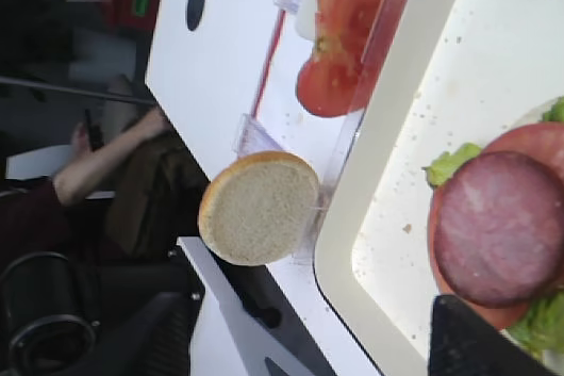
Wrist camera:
In this image, the depth of the tray located at (546, 25) is roughly 0.233 m.
Lining my fingers up with the meat patty located at (503, 227) takes a sideways move of 0.074 m right.
The lateral correction needed for the tray located at (546, 25) is to the right.
In the wrist camera frame, the gripper points at the tray located at (546, 25) by going up.
To be level with the meat patty located at (503, 227), the gripper must still advance 0.079 m.
